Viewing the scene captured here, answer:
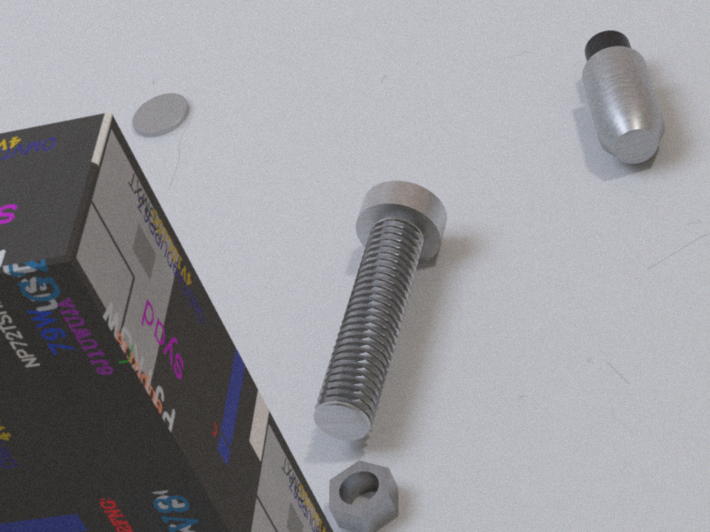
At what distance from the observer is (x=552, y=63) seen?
611 millimetres

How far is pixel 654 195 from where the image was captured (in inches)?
21.85

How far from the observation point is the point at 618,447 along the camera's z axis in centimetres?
49.5

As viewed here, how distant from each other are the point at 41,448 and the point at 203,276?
0.23 m

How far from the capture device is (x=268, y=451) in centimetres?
40.4

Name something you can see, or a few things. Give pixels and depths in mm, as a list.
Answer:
- bolt (377,302): 532 mm
- plug (621,98): 559 mm

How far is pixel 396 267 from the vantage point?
543mm

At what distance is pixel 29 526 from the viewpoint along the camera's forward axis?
14.98 inches

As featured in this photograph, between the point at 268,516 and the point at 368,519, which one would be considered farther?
the point at 368,519

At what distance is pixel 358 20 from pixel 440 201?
12.3cm

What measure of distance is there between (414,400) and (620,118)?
0.10 metres

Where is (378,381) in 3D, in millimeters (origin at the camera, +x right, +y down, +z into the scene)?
(6, 31, 520)

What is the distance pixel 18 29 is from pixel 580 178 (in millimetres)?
252

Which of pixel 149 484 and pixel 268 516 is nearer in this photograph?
pixel 149 484

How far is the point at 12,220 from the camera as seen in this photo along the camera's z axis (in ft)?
1.11

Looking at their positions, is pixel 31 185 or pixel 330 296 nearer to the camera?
pixel 31 185

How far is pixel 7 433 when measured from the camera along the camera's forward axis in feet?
1.18

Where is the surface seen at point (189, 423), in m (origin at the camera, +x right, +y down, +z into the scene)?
(-0.031, 0.029, 0.365)
